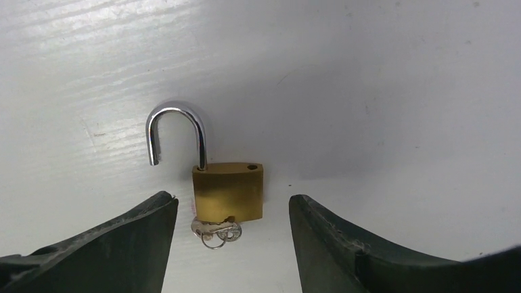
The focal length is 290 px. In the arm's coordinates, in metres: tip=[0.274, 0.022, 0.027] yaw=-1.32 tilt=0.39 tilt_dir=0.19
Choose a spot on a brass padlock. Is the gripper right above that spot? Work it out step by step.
Brass padlock: pixel (228, 191)
Where the gripper would land: (231, 187)
Gap right in the image: about -0.002 m
Gap up in the image: about -0.003 m
Image right, in the arm's axes = (cos(yaw), sin(yaw)) = (cos(-1.32), sin(-1.32)) = (0.248, -0.969)
Image up, in the arm's axes = (-sin(yaw), cos(yaw)) = (0.969, 0.248)
Move = gap right * image right + gap up * image up = -0.002 * (0.248, -0.969) + (-0.003) * (0.969, 0.248) = (-0.003, 0.001) m
New position = tip + move = (0.274, 0.022) + (-0.003, 0.001) = (0.271, 0.023) m
Length of the move = sqrt((-0.003)^2 + 0.001^2) = 0.003 m
Lined up (within 0.02 m)? 0.003 < 0.02, so yes
